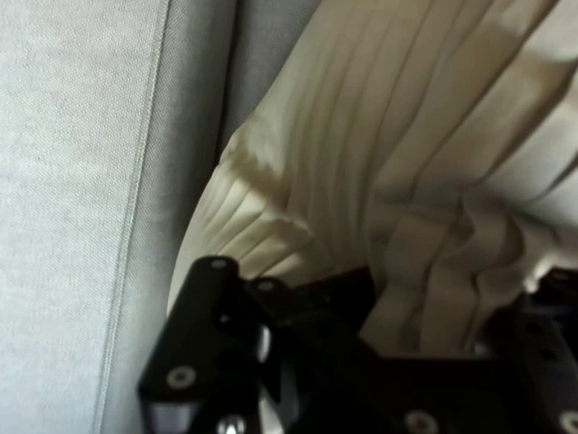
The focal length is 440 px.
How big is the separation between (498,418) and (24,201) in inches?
11.58

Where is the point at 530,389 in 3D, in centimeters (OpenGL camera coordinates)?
(4.4, -3.1, -7.9)

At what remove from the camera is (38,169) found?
282 mm

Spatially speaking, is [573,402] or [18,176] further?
[18,176]

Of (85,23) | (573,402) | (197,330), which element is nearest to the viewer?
(573,402)

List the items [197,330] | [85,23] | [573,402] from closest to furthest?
[573,402], [197,330], [85,23]

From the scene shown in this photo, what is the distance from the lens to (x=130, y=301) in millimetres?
296

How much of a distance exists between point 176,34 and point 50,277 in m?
0.175

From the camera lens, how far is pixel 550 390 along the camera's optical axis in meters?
0.076

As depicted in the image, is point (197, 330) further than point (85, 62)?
No

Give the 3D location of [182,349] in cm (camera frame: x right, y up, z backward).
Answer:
(-2.3, -2.8, -9.5)

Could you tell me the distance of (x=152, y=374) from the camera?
88 millimetres

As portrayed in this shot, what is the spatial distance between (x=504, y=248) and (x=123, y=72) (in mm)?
243

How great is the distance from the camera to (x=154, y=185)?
11.31 inches

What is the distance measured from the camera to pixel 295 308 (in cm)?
10.8

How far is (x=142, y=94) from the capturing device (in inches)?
10.86

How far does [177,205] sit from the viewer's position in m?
0.301

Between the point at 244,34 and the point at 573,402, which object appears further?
the point at 244,34

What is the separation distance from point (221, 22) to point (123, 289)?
192 mm

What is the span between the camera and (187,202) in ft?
1.009

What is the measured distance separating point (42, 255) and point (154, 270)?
2.77 inches

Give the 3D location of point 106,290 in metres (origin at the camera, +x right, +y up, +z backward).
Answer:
(-0.120, -0.049, -0.293)
